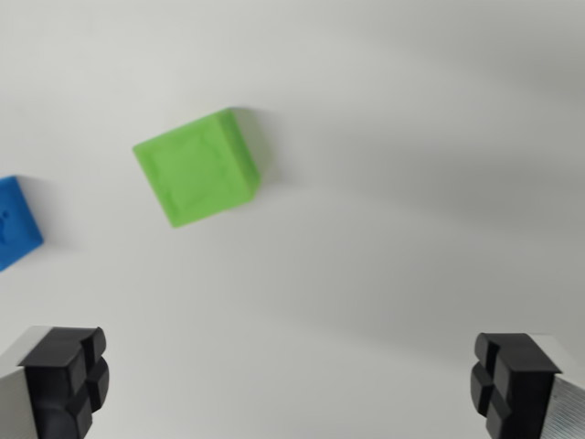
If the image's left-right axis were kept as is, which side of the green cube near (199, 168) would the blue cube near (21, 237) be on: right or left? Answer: Left.
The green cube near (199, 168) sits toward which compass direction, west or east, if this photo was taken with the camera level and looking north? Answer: West.
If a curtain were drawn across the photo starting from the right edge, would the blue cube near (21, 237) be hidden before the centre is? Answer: No.
